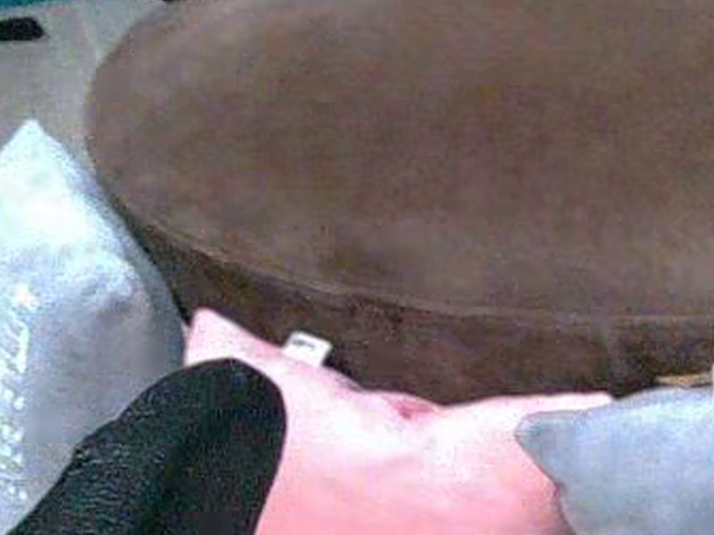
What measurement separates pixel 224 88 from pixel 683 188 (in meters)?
0.296

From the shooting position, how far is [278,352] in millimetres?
512

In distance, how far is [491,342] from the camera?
16.72 inches

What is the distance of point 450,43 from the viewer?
0.505 m

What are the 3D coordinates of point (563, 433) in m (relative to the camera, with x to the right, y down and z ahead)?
(0.085, 0.068, 0.348)

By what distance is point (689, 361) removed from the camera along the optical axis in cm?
38.2

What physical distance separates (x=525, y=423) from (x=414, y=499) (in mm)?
73

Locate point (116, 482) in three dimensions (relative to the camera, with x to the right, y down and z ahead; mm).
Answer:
(-19, 17, 71)

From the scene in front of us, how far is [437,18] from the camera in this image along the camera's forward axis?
20.81 inches

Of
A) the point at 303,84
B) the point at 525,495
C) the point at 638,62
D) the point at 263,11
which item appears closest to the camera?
the point at 525,495

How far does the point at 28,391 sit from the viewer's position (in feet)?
1.837

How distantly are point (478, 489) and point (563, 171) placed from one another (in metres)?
0.156

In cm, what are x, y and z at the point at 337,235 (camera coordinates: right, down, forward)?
(-0.9, -1.6, 46.0)

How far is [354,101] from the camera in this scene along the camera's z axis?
1.637ft

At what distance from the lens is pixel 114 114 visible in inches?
25.09

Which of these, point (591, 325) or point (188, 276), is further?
point (188, 276)

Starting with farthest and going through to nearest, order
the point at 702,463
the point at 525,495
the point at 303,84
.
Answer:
1. the point at 303,84
2. the point at 525,495
3. the point at 702,463

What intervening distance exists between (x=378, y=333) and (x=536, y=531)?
13.7 centimetres

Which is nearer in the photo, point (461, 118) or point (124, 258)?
point (461, 118)

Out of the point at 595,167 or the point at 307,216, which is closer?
the point at 595,167

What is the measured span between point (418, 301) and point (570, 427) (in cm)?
11.6

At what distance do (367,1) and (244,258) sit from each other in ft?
0.629

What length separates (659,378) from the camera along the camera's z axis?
1.285 feet
